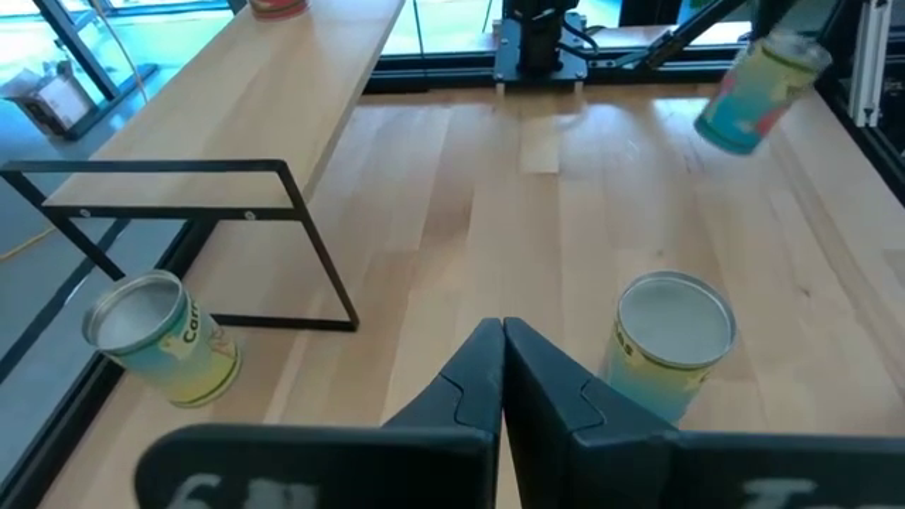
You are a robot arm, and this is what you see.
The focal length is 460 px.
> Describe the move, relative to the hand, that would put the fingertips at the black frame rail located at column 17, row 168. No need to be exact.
The move is 30 cm left, 1 cm up and 20 cm forward.
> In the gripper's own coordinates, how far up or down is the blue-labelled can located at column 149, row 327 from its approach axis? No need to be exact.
The up/down move of the end effector in its own frame that lines it up with the blue-labelled can located at column 149, row 327 is 10 cm down.
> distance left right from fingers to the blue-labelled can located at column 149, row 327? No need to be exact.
Something like 23 cm left.
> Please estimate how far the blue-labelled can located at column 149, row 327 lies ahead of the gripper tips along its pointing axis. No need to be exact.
It's 19 cm.
